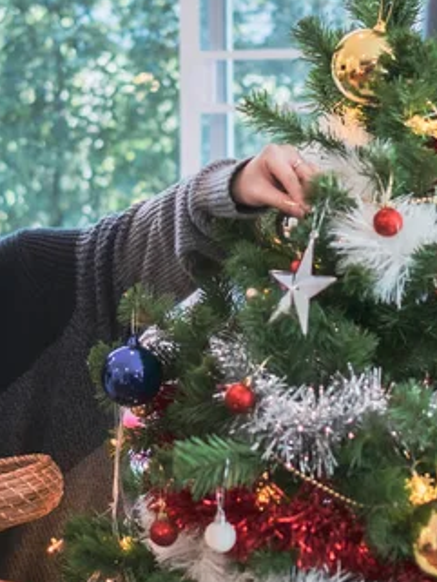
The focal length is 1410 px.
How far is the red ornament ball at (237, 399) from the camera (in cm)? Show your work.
Edges: (222, 397), (255, 397)
Actual span: about 2.7 cm
Apparent span = 255 - 222 = 33 px
Distance = focal length * actual span / apparent span = 1410 * 2.7 / 33 = 115.4 cm
